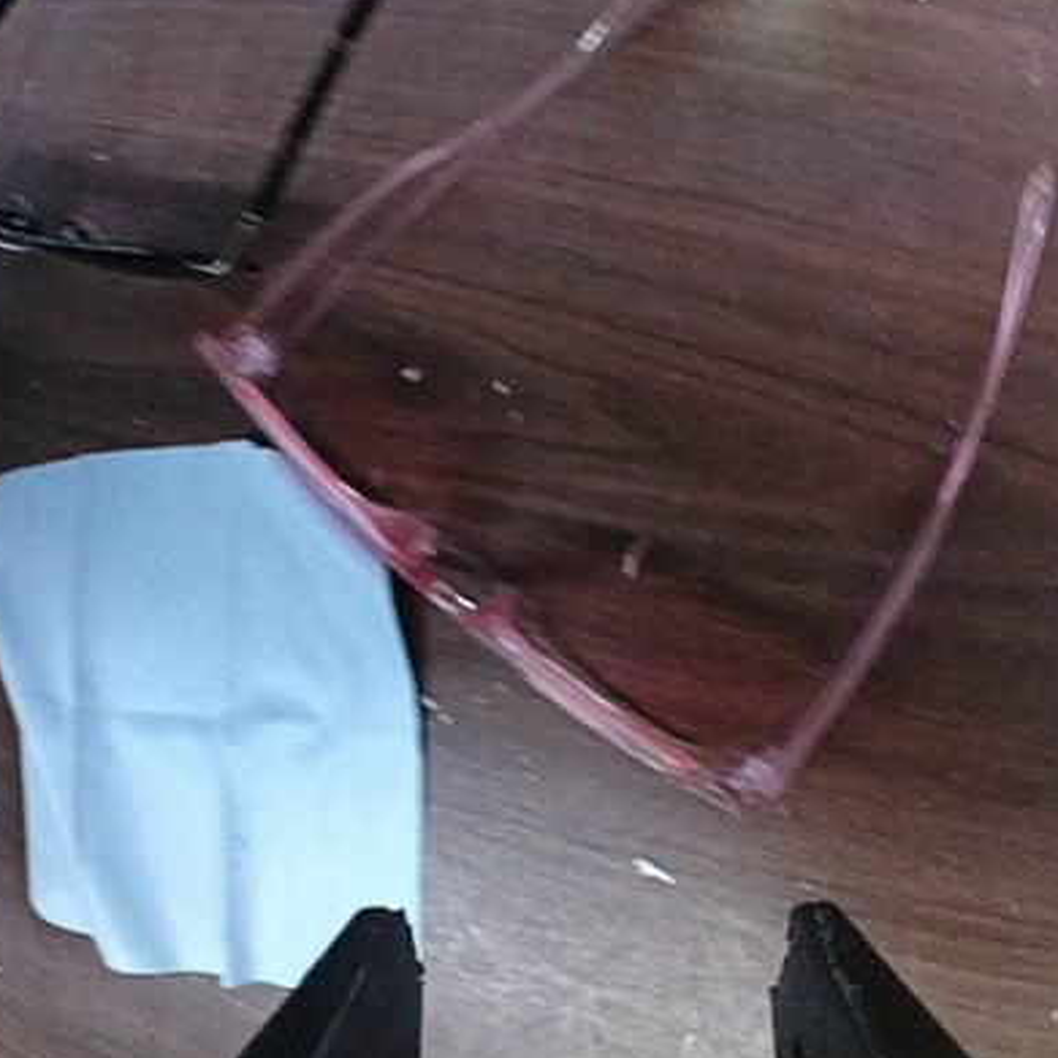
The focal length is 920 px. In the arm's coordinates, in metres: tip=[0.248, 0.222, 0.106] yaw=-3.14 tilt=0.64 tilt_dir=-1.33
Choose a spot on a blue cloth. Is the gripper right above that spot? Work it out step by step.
Blue cloth: pixel (196, 638)
Where the gripper would land: (673, 804)
Error right in the picture ≈ -0.115 m
Error up in the picture ≈ 0.035 m
Picture right, in the arm's axes = (cos(yaw), sin(yaw)) = (cos(-3.14), sin(-3.14)) = (-1.000, -0.002)
Picture up, in the arm's axes = (-sin(yaw), cos(yaw)) = (0.002, -1.000)
Move = error right × picture right + error up × picture up = -0.115 × (-1.000, -0.002) + 0.035 × (0.002, -1.000) = (0.115, -0.035) m
Goal = tip + move = (0.248, 0.222) + (0.115, -0.035) = (0.363, 0.187) m
Distance to move = √(0.115² + (-0.035)²) = 0.120 m
Lined up (within 0.02 m)? 0.120 ≥ 0.02, so no
